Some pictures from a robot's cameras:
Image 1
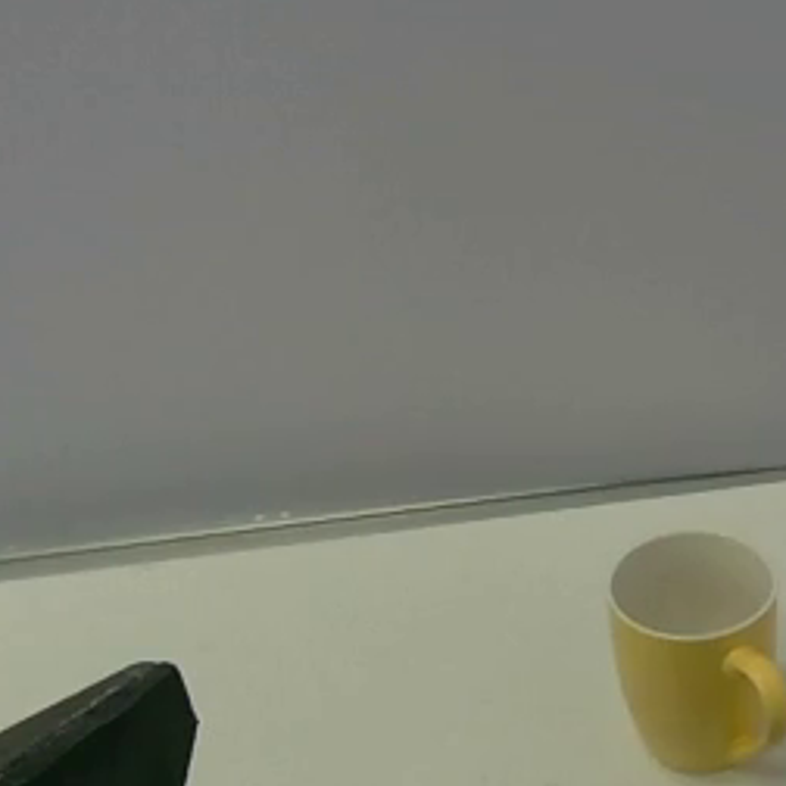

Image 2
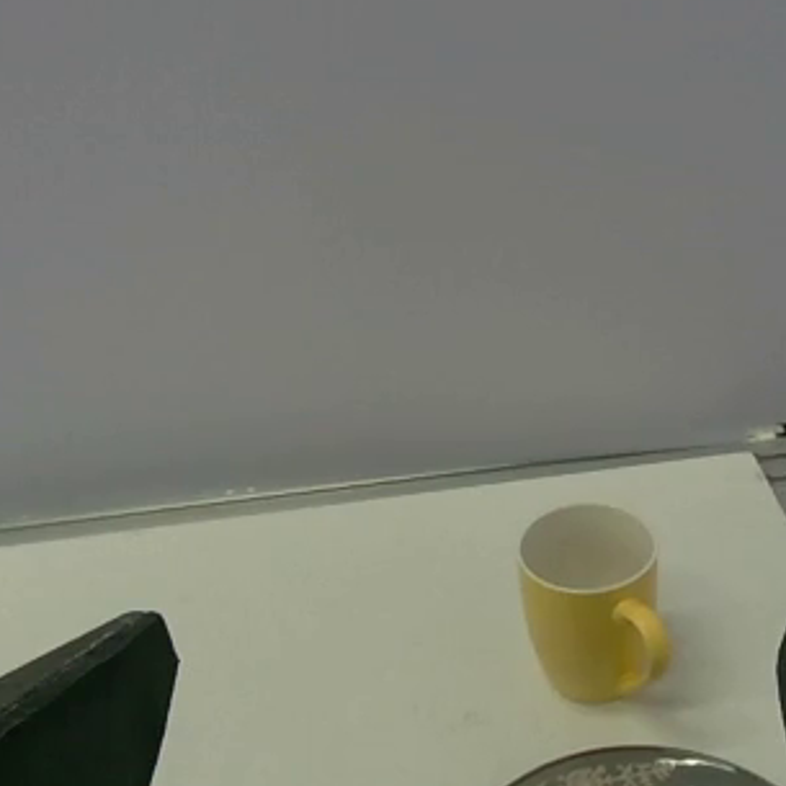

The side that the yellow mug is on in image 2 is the right.
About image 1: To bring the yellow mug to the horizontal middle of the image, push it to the left.
